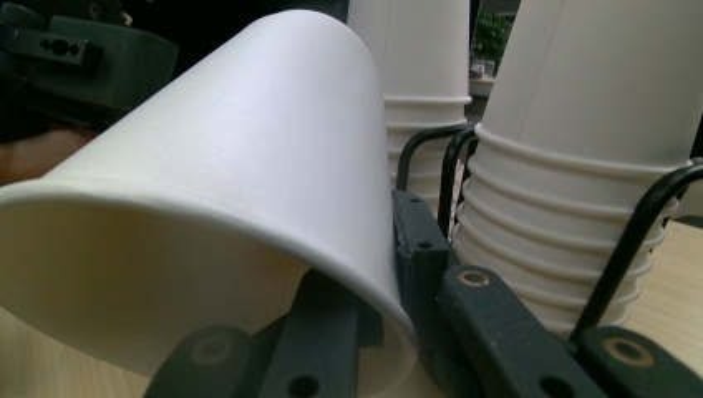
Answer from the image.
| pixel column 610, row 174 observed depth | 0.132 m. |
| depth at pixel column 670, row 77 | 0.122 m. |
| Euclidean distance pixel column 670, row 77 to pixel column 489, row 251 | 0.091 m. |
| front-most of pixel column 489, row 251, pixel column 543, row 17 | Pixel column 543, row 17. |
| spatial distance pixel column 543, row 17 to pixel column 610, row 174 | 0.066 m. |
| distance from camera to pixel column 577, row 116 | 0.133 m. |
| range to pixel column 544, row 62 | 0.139 m. |
